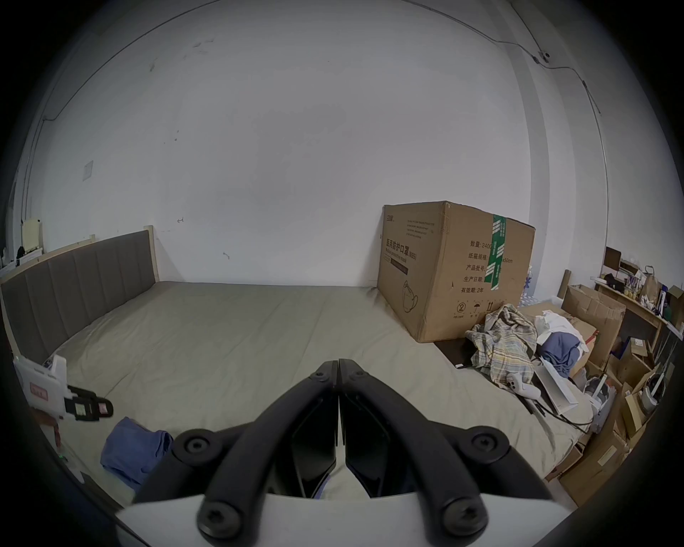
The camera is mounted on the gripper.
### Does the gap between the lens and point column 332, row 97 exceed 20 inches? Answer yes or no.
yes

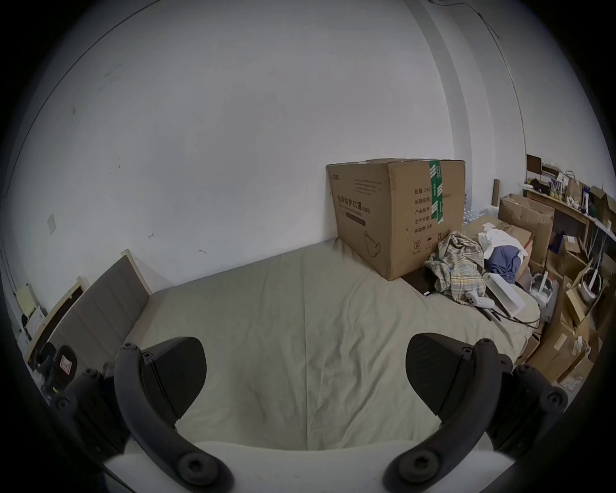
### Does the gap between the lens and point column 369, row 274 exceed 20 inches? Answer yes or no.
yes

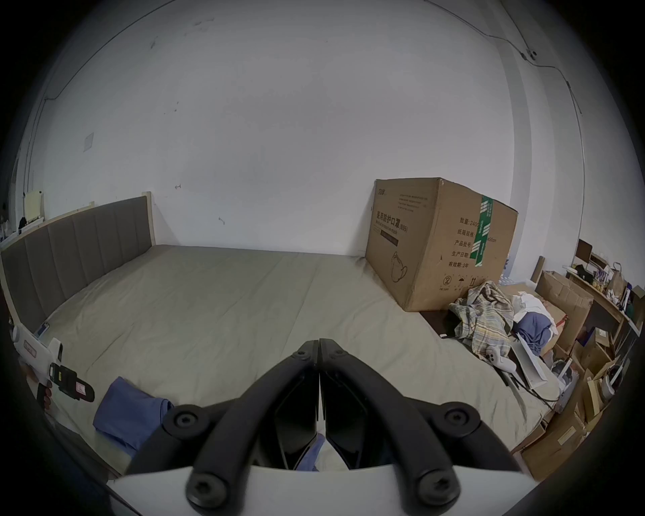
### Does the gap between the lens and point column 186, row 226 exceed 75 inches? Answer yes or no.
no

